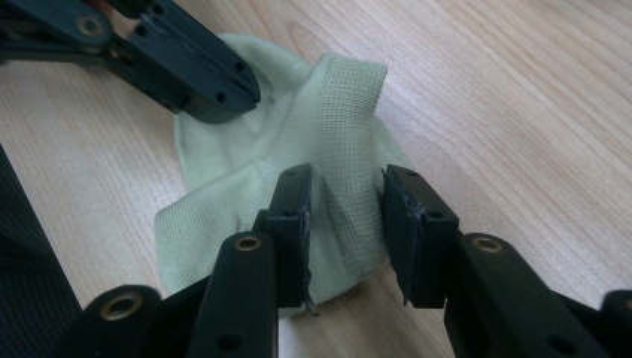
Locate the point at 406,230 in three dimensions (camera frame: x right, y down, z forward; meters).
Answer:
(0.021, 0.012, 0.075)

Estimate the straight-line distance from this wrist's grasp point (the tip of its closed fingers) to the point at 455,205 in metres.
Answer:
0.040

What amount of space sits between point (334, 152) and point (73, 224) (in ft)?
0.341

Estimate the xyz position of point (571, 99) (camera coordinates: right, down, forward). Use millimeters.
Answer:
(96, -30, 121)

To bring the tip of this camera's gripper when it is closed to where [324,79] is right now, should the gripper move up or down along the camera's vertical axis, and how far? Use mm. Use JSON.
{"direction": "up", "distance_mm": 33}

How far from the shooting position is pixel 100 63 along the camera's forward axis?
0.090 metres

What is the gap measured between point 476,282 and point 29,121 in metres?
0.171

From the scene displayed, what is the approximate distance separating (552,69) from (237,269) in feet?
0.453

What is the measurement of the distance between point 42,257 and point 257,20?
12.6cm

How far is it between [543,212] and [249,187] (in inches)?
3.91

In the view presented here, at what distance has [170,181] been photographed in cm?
12.2

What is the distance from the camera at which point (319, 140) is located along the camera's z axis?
0.088 m

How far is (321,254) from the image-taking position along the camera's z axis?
3.62 inches

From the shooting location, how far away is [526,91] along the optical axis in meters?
0.123

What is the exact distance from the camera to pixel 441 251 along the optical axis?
0.225 ft

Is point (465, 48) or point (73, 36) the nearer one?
point (73, 36)

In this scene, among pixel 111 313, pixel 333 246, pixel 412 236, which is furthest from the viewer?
pixel 333 246

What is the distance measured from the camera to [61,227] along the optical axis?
4.75 inches

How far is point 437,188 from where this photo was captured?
11.5cm

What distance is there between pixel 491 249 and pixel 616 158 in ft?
0.294

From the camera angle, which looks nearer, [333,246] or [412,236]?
[412,236]

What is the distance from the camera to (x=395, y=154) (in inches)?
4.33

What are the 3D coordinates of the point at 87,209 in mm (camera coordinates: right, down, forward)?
(-86, 12, 122)

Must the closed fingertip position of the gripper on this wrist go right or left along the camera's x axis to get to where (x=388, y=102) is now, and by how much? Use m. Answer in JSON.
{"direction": "right", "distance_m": 0.019}

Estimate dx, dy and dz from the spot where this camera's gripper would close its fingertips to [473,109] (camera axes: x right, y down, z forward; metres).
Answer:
(0.051, -0.033, 0.010)

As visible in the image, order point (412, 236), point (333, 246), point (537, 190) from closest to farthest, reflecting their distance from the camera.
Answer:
point (412, 236)
point (333, 246)
point (537, 190)

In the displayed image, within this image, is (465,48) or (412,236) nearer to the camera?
(412,236)
